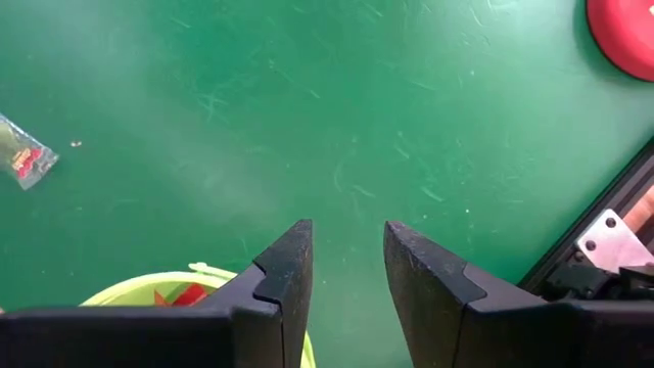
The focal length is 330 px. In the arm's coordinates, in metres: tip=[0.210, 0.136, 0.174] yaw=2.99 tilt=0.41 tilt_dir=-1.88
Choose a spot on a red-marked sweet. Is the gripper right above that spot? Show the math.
Red-marked sweet: pixel (21, 158)
Spot straight below the gripper: (322, 213)
Gap right in the picture ~ -0.247 m
Gap up in the picture ~ 0.044 m
Picture right, in the arm's axes = (cos(yaw), sin(yaw)) = (cos(2.99), sin(2.99)) = (-0.989, 0.151)
Picture up, in the arm's axes = (-sin(yaw), cos(yaw)) = (-0.151, -0.989)
Move = gap right * picture right + gap up * picture up = -0.247 * (-0.989, 0.151) + 0.044 * (-0.151, -0.989) = (0.238, -0.081) m
Target = tip + move = (0.210, 0.136) + (0.238, -0.081) = (0.448, 0.055) m
Length of the move = sqrt(0.238**2 + (-0.081)**2) = 0.251 m
Lined up (within 0.02 m)? 0.251 >= 0.02, so no
